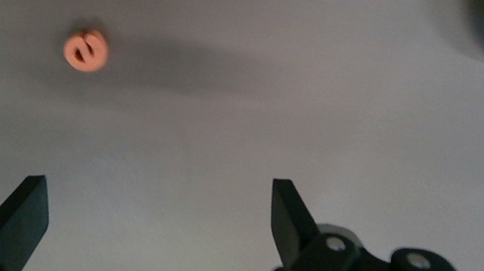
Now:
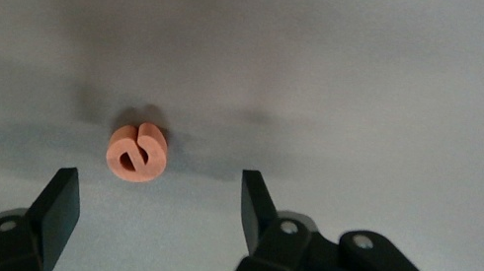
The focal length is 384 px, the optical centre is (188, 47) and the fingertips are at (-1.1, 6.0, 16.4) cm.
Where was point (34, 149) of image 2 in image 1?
[12, 48]
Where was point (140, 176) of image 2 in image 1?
[88, 66]
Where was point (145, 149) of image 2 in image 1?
[92, 46]
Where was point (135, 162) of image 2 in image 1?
[85, 55]
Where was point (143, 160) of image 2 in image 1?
[90, 54]
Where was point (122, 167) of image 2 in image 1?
[75, 58]
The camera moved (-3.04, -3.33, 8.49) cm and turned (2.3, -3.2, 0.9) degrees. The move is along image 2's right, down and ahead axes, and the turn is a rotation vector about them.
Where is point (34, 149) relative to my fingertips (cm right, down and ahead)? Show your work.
In image 1: (12, 48)
Lens distortion: small
Without the rotation = (12, 48) rotated by (-2.3, 3.2, -0.9) degrees = (37, 66)
Shift in y = 66 − 149 = -83 px
Pixels from centre = 66 − 47 = 19 px
Depth = (focal length × move down − pixels from centre × move ahead) / shift = (384 × (-3.33) − 19 × 8.49) / (-83) = (-1278.72 − 161.31) / (-83) = -1440.03 / (-83) = 17.3 cm
Right of the camera = (x − centre x) × depth / focal length = (34 − 188) × 17.3 / 384 = -6.9 cm
Down from the camera = (y − centre y) × depth / focal length = (149 − 47) × 17.3 / 384 = 4.6 cm
From the fingertips = (right, down, depth) − fingertips = (-6.9, 4.6, 17.3) − (-1.1, 6.0, 16.4) = (-5.8, -1.4, 0.9) cm
Between the fingers? no
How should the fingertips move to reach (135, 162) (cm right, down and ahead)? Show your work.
In image 1: (85, 55)
Lens distortion: small
Without the rotation = (85, 55) rotated by (-2.3, 3.2, -0.9) degrees = (108, 72)
Shift in y = 72 − 162 = -90 px
Pixels from centre = 72 − 47 = 25 px
Depth = (focal length × move down − pixels from centre × move ahead) / shift = (384 × (-3.33) − 25 × 8.49) / (-90) = (-1278.72 − 212.25) / (-90) = -1490.97 / (-90) = 16.6 cm
Right of the camera = (x − centre x) × depth / focal length = (135 − 188) × 16.6 / 384 = -2.3 cm
Down from the camera = (y − centre y) × depth / focal length = (162 − 47) × 16.6 / 384 = 5.0 cm
From the fingertips = (right, down, depth) − fingertips = (-2.3, 5.0, 16.6) − (-1.1, 6.0, 16.4) = (-1.2, -1.0, 0.2) cm
Between the fingers? yes
